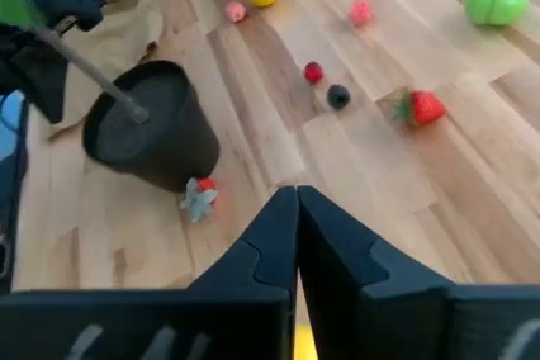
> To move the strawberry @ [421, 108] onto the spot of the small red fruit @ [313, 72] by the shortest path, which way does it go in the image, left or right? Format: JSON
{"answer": "left"}
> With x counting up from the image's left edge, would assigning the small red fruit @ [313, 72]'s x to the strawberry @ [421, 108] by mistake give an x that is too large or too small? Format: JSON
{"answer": "too small"}
